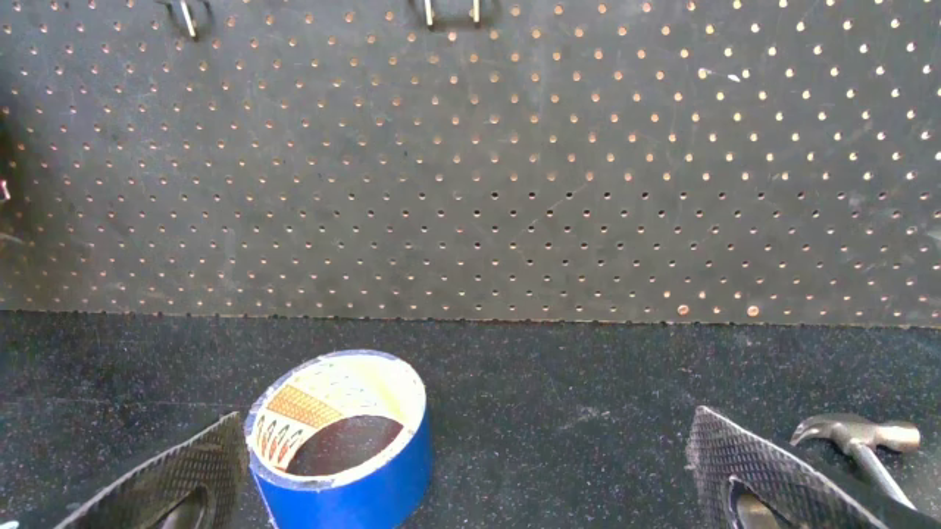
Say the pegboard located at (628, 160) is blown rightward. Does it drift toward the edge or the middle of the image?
the edge

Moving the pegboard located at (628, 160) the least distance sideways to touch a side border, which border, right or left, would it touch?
right

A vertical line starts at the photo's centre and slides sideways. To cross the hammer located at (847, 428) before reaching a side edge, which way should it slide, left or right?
right

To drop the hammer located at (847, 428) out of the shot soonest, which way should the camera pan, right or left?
left

